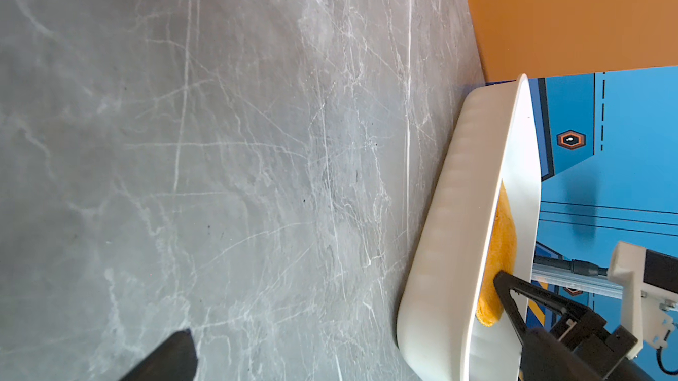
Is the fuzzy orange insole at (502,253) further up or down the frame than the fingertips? Up
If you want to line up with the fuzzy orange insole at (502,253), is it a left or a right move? Right
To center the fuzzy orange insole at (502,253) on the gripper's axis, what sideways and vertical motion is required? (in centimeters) 15 cm right / 16 cm down
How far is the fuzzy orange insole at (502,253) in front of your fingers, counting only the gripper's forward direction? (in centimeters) 21 cm
